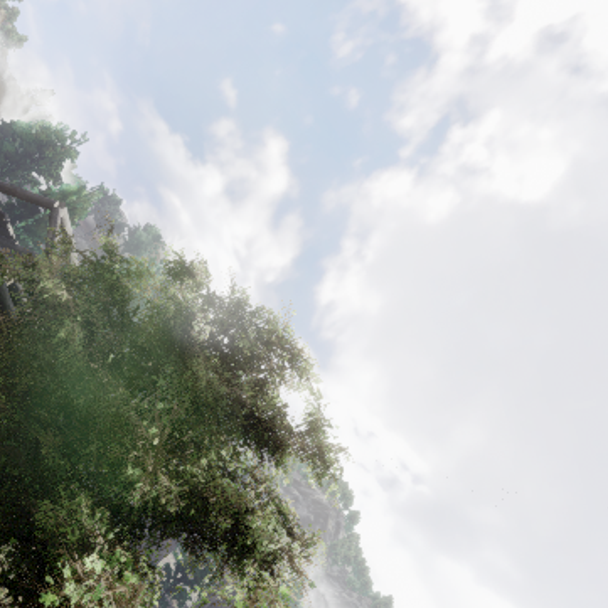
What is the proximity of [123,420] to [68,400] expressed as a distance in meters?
0.93

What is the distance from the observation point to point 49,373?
25.2 feet

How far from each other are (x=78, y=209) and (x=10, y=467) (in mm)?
26669

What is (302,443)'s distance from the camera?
380 inches

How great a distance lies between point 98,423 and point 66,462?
640 mm

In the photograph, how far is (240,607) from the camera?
153 inches

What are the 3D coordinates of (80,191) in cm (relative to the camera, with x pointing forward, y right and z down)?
(3189, -1410, -703)

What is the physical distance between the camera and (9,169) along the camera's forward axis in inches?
1431

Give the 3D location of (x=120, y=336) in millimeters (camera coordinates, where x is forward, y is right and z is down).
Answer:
(10073, -3566, 552)

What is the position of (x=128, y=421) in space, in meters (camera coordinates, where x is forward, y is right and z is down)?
(7.53, -2.51, 1.59)

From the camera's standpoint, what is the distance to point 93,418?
7822mm

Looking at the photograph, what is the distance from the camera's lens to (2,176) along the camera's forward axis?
1426 inches

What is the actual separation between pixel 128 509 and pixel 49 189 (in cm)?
2834

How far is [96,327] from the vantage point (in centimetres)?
848

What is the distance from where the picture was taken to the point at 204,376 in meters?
8.83

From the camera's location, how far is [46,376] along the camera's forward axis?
764 cm
